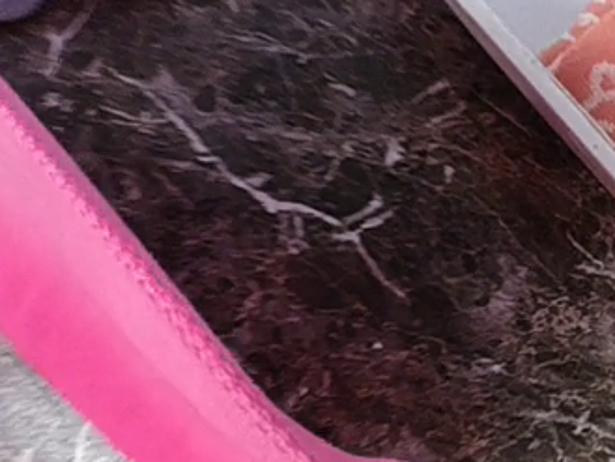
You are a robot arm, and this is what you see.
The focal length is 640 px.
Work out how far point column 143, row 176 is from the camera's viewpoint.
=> Approximately 36.4 cm
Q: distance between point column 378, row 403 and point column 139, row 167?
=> Approximately 18.8 cm
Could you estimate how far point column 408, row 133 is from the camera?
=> Approximately 33.5 cm
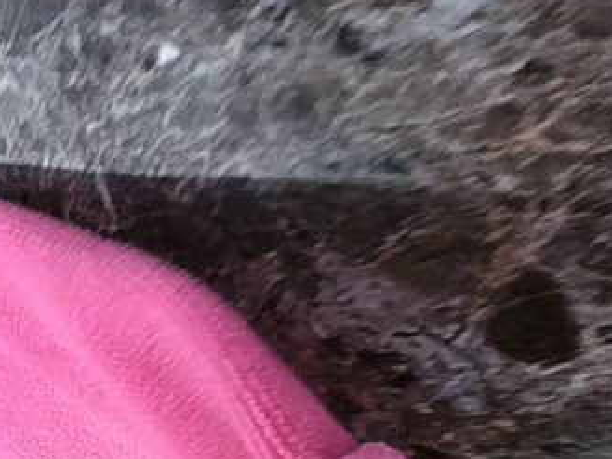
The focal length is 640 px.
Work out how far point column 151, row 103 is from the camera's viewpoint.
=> Approximately 11.4 cm
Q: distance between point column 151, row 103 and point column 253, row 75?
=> Approximately 2.2 cm
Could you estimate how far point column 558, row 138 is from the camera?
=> Approximately 9.0 cm
